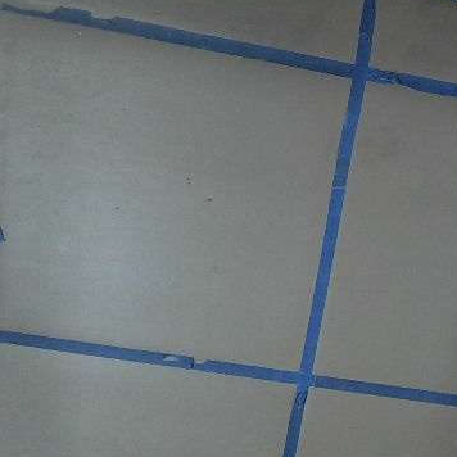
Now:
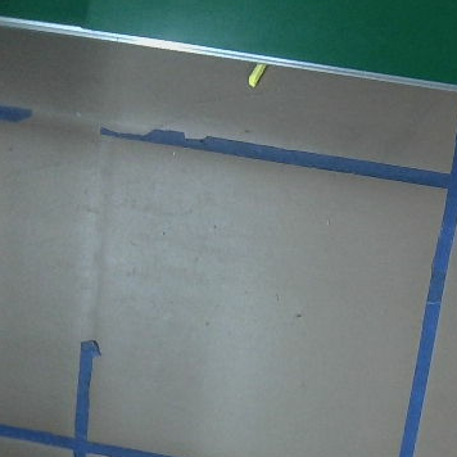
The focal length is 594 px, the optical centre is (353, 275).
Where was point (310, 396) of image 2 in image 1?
[221, 278]
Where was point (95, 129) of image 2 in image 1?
out of view
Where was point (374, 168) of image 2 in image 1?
[282, 56]
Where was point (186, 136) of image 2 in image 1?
[94, 16]
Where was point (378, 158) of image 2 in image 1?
[285, 46]
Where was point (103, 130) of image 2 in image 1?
[4, 5]
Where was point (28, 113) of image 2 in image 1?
out of view
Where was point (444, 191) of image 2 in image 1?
[349, 81]
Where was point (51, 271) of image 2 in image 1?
out of view
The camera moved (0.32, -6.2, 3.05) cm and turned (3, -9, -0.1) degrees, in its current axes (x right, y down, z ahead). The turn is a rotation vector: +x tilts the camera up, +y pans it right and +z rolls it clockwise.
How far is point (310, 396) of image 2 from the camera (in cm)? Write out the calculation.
Same point in image 1: (221, 278)
Lens distortion: small
Without the rotation = (221, 278) rotated by (-3, 9, 0.1) degrees = (316, 309)
Shift in y = 309 − 396 = -87 px
Pixels from centre = 309 − 275 = 34 px
Depth = (focal length × move down − pixels from centre × move ahead) / shift = (594 × (-6.2) − 34 × 3.05) / (-87) = (-3682.8 − 103.7) / (-87) = -3786.5 / (-87) = 43.5 cm
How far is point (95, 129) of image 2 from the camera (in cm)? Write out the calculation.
Same point in image 1: out of view, so can't triangulate
Estimated depth ≈ 41.7 cm
